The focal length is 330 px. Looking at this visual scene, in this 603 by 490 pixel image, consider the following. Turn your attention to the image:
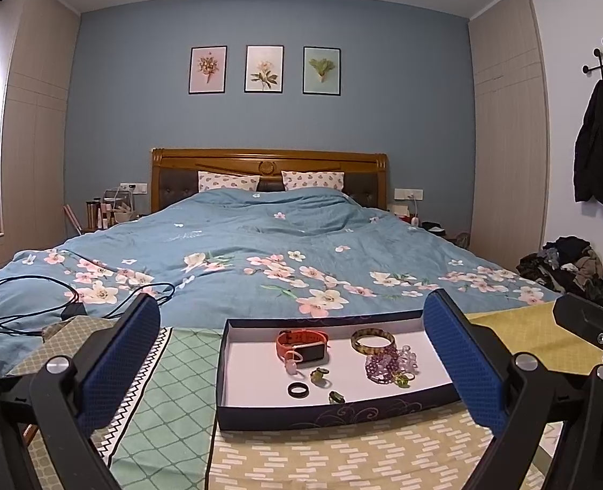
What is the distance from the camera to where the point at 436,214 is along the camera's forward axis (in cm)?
266.1

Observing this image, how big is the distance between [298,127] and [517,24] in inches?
77.27

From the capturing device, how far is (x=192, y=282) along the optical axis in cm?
79.3

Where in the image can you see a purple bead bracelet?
(387,362)

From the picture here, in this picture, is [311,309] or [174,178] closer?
[311,309]

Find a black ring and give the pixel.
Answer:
(297, 390)

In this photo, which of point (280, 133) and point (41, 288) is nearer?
point (41, 288)

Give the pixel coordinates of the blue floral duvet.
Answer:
(266, 253)

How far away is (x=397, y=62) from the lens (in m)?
2.35

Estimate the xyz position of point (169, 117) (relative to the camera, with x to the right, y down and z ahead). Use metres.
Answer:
(-1.058, -0.997, 2.335)

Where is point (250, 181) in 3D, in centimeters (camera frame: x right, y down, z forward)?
(-36.0, -44.9, 229.0)

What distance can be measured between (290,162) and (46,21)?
243.6 cm

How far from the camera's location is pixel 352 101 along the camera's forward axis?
2.40 meters

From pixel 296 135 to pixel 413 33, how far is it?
139.9 centimetres

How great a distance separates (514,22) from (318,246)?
2.27 metres

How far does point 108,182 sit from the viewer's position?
7.929 feet

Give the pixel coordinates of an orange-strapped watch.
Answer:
[302,345]

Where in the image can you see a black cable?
(20, 301)

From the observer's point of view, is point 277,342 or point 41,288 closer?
point 277,342

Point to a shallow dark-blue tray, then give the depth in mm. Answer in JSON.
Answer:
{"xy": [320, 416], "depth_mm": 282}

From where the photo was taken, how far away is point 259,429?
0.28 m

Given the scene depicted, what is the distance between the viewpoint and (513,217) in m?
2.09

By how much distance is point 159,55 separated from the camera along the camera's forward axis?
2.21 meters
